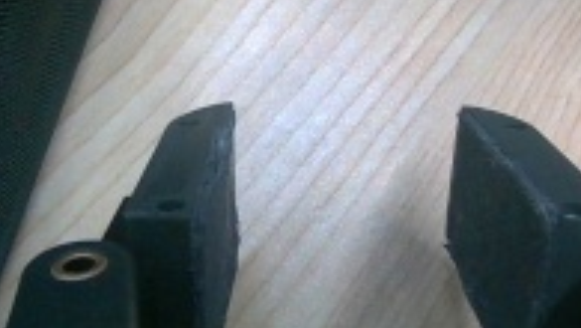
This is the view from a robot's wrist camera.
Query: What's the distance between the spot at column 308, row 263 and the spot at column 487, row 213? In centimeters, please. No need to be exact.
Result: Around 4 centimeters.
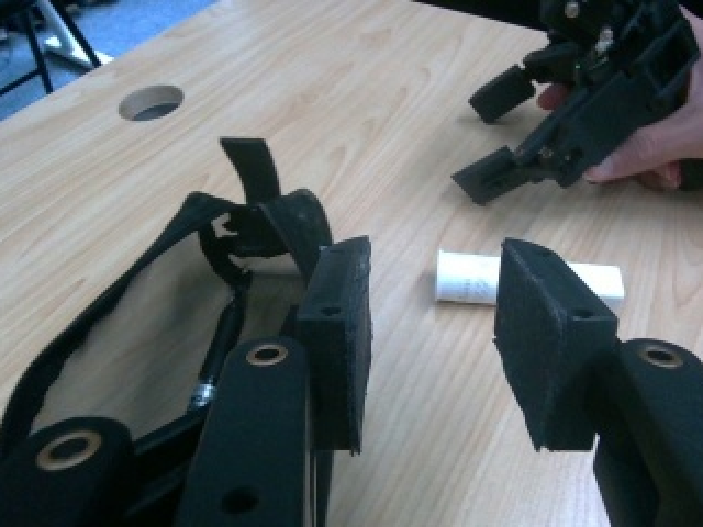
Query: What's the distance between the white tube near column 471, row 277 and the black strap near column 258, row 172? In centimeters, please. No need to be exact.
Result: Around 11 centimeters.
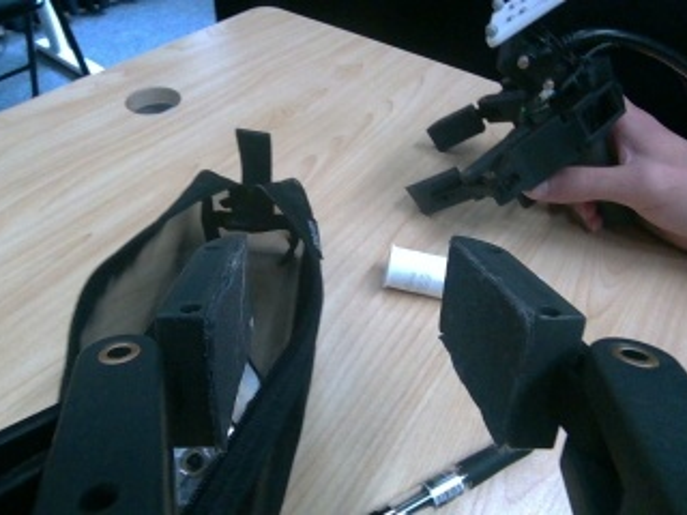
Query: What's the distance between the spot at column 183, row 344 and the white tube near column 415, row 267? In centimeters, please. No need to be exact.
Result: Around 21 centimeters.
